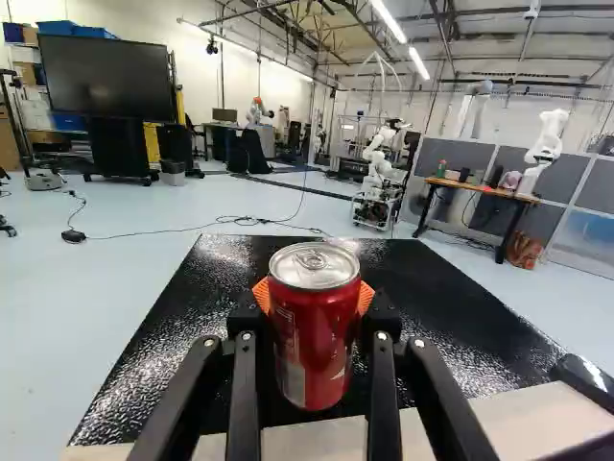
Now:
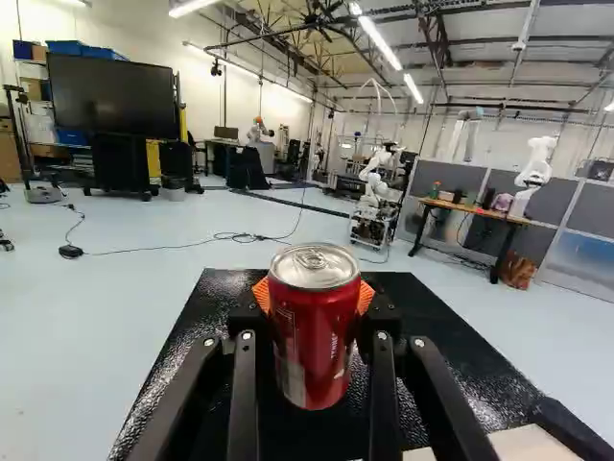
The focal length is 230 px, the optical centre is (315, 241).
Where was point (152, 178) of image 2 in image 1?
[151, 163]
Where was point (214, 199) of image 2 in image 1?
[215, 183]
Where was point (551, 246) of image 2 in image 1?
[559, 225]
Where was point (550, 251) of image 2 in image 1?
[557, 230]
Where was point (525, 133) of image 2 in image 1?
[535, 110]
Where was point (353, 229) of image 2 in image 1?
[356, 211]
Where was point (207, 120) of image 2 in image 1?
[205, 102]
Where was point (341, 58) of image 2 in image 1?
[342, 31]
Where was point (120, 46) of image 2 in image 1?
[112, 24]
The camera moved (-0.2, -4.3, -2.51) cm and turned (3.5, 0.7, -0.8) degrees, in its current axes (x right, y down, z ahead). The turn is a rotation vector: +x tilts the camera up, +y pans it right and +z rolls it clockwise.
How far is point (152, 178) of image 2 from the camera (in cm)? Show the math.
In image 1: (151, 163)
Lens distortion: small
With the camera's turn undone = (151, 163) rotated by (-3.5, -0.7, 0.8) degrees = (151, 176)
Parallax in y = 176 - 178 = -2 px, too small to triangulate
Depth ≈ 418.6 cm
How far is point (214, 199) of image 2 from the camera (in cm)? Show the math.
In image 1: (215, 183)
Lens distortion: small
With the camera's turn undone = (215, 183) rotated by (-3.5, -0.7, 0.8) degrees = (214, 196)
Parallax in y = 196 - 199 = -3 px, too small to triangulate
Depth ≈ 432.5 cm
